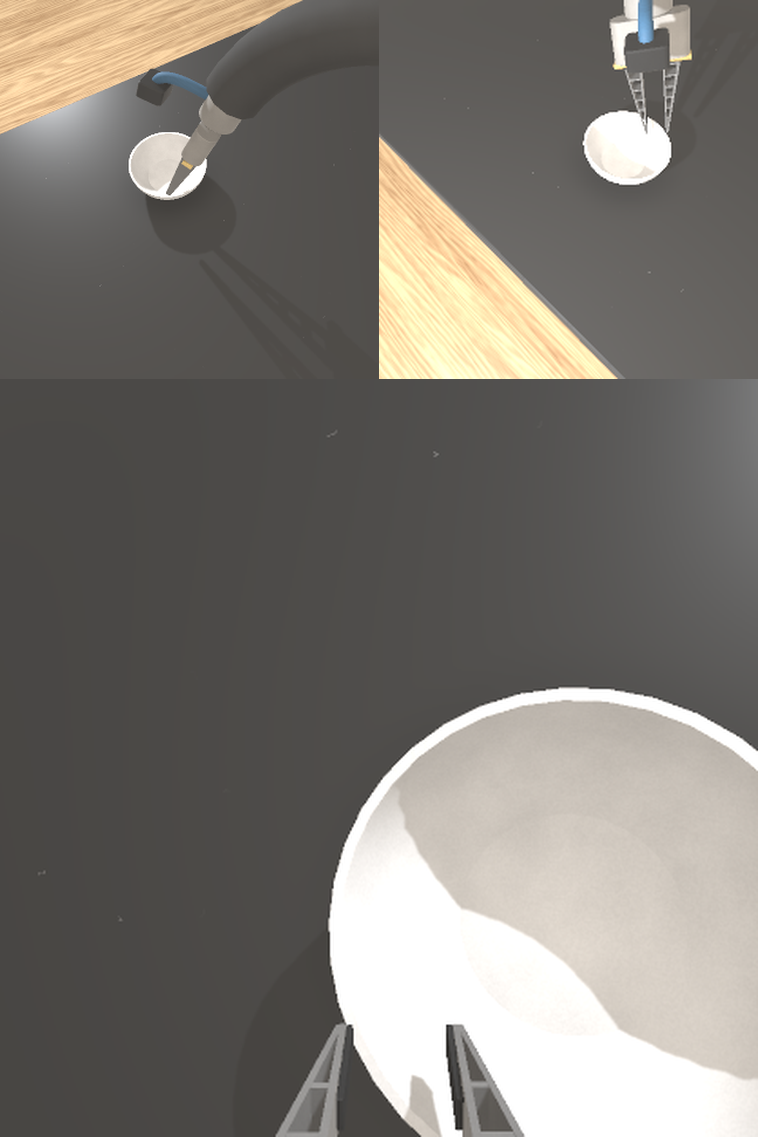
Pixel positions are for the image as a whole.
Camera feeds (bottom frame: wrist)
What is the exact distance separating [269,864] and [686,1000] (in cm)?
13.2

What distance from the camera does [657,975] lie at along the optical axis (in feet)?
0.504

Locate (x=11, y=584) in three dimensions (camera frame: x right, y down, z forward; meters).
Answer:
(-0.159, -0.074, 0.266)

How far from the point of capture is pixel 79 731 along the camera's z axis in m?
0.239

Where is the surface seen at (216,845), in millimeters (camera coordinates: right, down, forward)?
(-57, 32, 210)

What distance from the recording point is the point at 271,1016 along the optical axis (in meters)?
0.191

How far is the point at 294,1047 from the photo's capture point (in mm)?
187

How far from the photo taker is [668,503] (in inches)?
7.12

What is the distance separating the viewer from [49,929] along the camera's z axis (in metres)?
0.227

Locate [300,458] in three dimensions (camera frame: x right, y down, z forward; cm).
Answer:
(-2.9, -11.1, 22.8)

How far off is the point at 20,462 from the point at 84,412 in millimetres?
37

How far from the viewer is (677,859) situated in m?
0.155

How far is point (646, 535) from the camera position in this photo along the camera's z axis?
7.13 inches

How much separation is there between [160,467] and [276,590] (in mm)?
82

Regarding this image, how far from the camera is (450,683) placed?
0.193 meters
